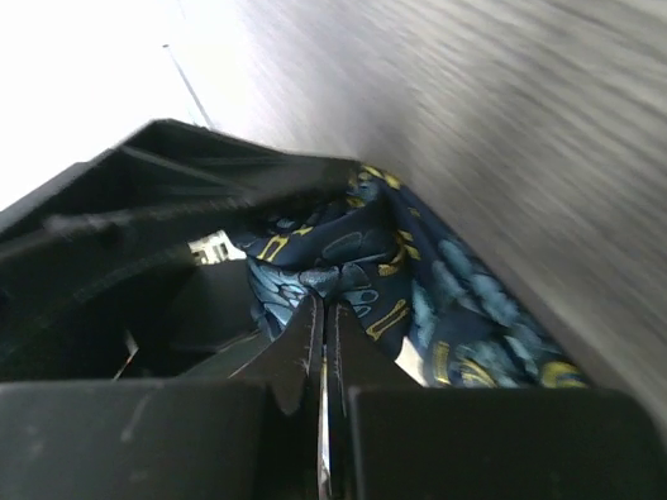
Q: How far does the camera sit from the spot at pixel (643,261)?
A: 7.7 centimeters
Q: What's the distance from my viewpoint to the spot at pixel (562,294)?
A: 9.9 centimeters
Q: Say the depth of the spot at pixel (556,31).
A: 7.6 centimeters
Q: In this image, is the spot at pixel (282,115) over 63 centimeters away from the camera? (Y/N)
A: N
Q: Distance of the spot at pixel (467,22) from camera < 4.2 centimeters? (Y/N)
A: N
